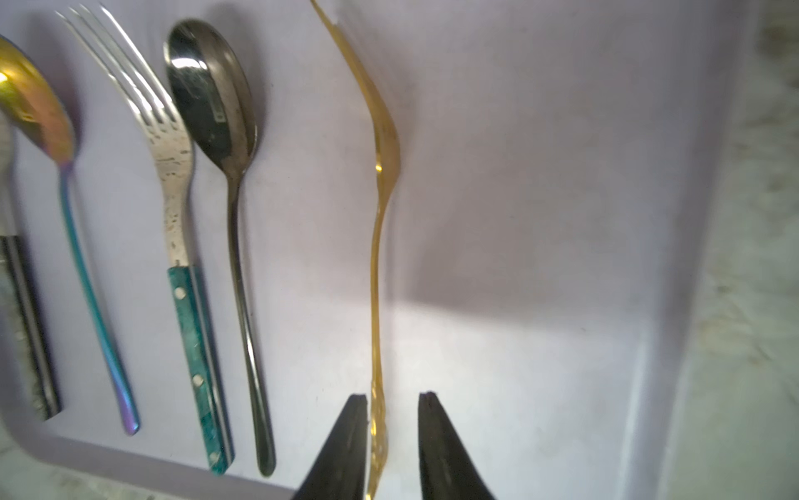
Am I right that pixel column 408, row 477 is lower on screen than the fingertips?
yes

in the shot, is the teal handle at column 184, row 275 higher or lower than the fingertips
higher

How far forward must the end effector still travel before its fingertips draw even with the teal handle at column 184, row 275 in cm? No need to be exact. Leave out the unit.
6

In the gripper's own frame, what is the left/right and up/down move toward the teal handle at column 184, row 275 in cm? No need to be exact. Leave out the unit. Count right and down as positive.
(-11, -1)

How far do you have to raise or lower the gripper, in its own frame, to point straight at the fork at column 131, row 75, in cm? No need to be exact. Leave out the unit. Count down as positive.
-10

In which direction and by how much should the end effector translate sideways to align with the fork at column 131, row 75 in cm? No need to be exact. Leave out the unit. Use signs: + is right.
-13

